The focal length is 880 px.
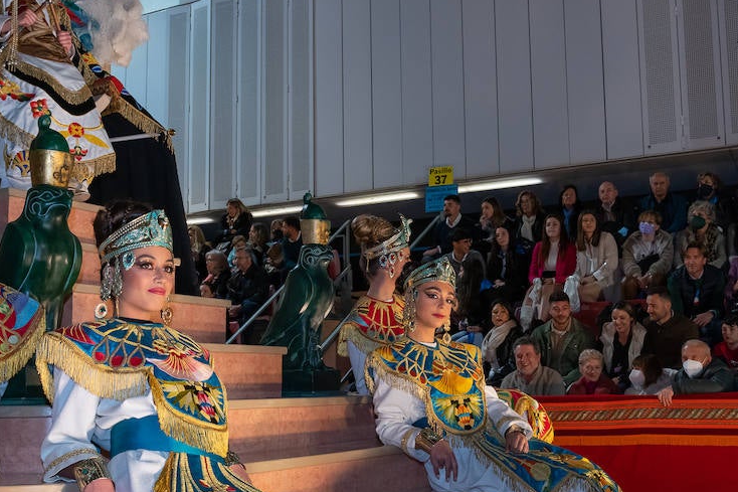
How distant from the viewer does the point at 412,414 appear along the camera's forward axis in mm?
3340

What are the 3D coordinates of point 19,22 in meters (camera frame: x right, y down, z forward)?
(-1.58, -1.01, 4.05)

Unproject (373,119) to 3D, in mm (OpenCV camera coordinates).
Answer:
(53, -1417, 9937)

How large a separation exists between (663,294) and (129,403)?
14.2ft

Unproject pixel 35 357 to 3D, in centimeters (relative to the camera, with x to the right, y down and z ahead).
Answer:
(-91, 31, 242)

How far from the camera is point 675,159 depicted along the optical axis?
8.18 meters

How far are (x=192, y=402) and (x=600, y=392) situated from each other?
3086 millimetres

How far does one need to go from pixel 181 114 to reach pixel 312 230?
8.06m

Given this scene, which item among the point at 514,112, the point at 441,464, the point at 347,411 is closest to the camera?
the point at 441,464

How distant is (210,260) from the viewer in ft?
26.9

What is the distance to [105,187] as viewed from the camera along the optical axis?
164 inches

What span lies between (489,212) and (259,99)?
4149 mm

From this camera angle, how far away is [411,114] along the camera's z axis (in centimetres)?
968

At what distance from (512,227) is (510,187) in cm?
141

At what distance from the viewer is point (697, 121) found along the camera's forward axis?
26.2 ft

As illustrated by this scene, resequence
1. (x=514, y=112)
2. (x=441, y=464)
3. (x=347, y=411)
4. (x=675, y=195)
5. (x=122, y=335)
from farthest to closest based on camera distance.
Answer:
(x=514, y=112) → (x=675, y=195) → (x=347, y=411) → (x=441, y=464) → (x=122, y=335)

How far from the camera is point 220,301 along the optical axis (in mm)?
3884

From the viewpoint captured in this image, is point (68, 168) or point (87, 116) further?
point (87, 116)

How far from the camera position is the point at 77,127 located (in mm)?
3977

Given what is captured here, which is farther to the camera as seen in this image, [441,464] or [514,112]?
[514,112]

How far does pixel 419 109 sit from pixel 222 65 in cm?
300

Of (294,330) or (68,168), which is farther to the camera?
(294,330)

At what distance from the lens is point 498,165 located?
9.02 m
